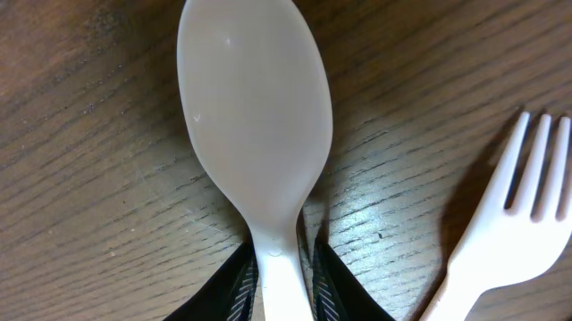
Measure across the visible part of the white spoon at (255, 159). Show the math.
Real span ≈ 3.2 cm
Edges: (203, 166), (328, 150)
Span in the image = √((328 - 203)² + (166 - 150)²) = 126 px
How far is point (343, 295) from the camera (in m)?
0.06
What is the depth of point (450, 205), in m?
0.08
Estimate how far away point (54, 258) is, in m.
0.10
